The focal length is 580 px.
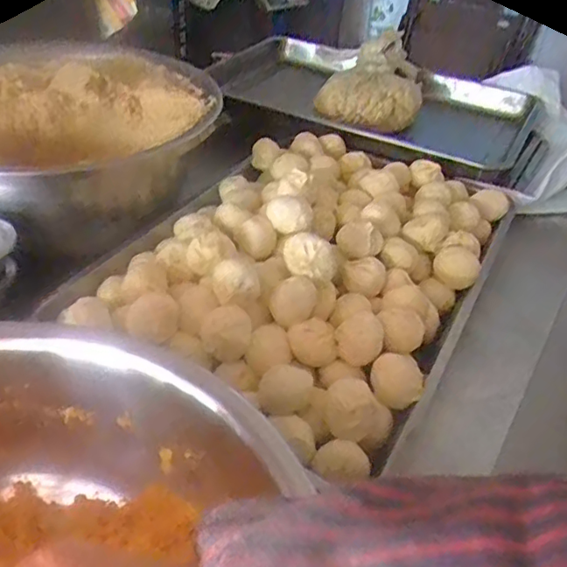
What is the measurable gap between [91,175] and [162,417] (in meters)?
0.372

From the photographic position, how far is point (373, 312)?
593 mm

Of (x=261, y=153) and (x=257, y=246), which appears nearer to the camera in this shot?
(x=257, y=246)

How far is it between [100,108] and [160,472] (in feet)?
1.688

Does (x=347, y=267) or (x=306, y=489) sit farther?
(x=347, y=267)

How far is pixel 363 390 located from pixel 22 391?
0.911 feet

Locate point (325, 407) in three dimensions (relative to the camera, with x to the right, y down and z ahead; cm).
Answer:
(3.7, 10.8, 50.1)

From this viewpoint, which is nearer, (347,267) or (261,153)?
(347,267)

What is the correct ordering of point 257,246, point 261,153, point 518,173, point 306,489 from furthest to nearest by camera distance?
point 518,173 > point 261,153 > point 257,246 > point 306,489

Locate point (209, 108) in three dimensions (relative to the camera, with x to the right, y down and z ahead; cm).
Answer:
(-9.6, -22.9, 75.3)

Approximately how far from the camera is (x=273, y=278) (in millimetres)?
680

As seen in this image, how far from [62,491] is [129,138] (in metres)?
0.474

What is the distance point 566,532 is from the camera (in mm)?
257

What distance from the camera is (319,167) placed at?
0.837m

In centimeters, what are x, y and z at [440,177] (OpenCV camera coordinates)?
(22.2, -15.0, 81.6)

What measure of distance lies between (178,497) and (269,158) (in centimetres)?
53.6

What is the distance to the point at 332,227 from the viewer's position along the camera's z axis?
2.373ft

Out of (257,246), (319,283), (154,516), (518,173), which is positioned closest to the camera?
(154,516)

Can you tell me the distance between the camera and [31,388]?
1.458ft

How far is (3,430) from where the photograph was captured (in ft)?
1.488

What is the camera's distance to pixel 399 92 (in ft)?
3.259

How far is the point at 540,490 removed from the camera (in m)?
0.279

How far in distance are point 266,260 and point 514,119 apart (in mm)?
730
